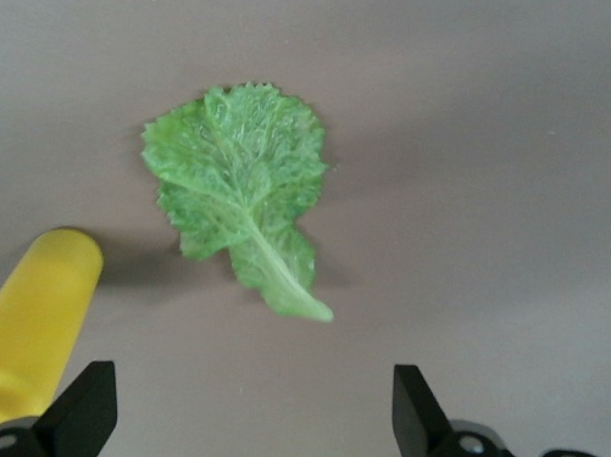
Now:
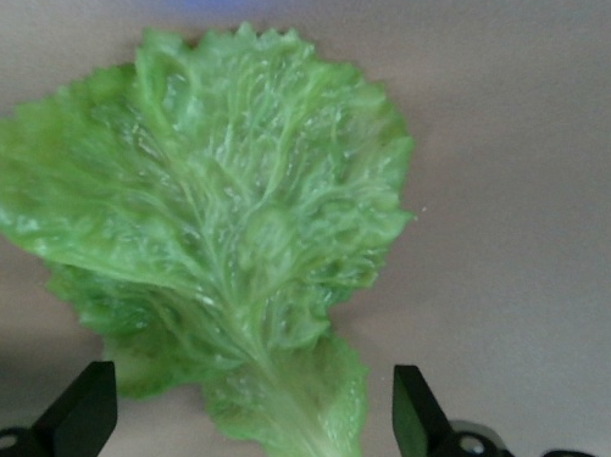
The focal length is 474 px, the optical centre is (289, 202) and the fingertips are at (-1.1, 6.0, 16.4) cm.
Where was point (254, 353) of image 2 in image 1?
[255, 231]
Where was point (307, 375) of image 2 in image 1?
[282, 248]
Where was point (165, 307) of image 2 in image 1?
[212, 213]
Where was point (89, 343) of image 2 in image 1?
[173, 236]
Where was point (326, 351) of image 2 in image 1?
[291, 239]
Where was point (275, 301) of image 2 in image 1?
[265, 210]
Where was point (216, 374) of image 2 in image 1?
[237, 242]
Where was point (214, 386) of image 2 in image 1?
[236, 250]
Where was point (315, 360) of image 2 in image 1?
[286, 242]
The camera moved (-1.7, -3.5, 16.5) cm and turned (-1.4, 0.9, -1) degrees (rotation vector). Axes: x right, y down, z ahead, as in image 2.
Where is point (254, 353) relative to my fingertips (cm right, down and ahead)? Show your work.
Same point in image 1: (255, 231)
Lens distortion: small
Corrected for the turn = (255, 231) rotated by (1.4, -0.9, 1) degrees = (247, 219)
Parallax in y = 219 - 353 = -134 px
Pixels from centre = 219 - 202 = 17 px
Depth = (focal length * move down - pixels from centre * move ahead) / parallax = (474 * (-3.5) - 17 * 16.5) / (-134) = (-1659 - 280.5) / (-134) = -1939.5 / (-134) = 14.5 cm
Right of the camera = (x - centre x) * depth / focal length = (254 - 289) * 14.5 / 474 = -1.1 cm
Down from the camera = (y - centre y) * depth / focal length = (353 - 202) * 14.5 / 474 = 4.6 cm
From the fingertips = (right, down, depth) - fingertips = (-1.1, 4.6, 14.5) - (-1.1, 6.0, 16.4) = (0.0, -1.4, -1.9) cm
Would the fingertips close on that exact spot? maybe
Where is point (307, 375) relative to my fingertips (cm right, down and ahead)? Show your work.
Same point in image 1: (282, 248)
Lens distortion: small
Corrected for the turn = (282, 248) rotated by (1.4, -0.9, 1) degrees = (274, 236)
Parallax in y = 236 - 375 = -139 px
Pixels from centre = 236 - 202 = 34 px
Depth = (focal length * move down - pixels from centre * move ahead) / parallax = (474 * (-3.5) - 34 * 16.5) / (-139) = (-1659 - 561) / (-139) = -2220 / (-139) = 16.0 cm
Right of the camera = (x - centre x) * depth / focal length = (307 - 289) * 16.0 / 474 = 0.6 cm
Down from the camera = (y - centre y) * depth / focal length = (375 - 202) * 16.0 / 474 = 5.8 cm
From the fingertips = (right, down, depth) - fingertips = (0.6, 5.8, 16.0) - (-1.1, 6.0, 16.4) = (1.7, -0.2, -0.4) cm
Would the fingertips close on that exact spot? yes
